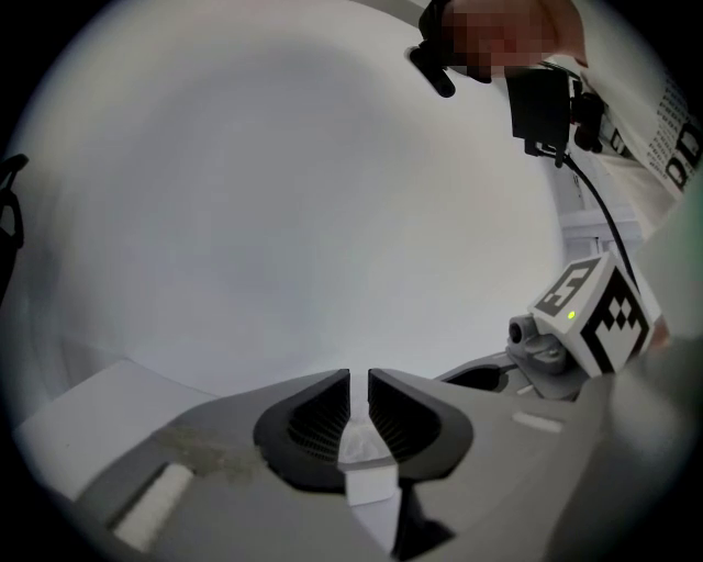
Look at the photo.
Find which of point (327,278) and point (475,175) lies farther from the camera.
point (475,175)
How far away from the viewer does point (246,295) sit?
approximately 210 mm
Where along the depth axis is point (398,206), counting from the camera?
approximately 274 mm
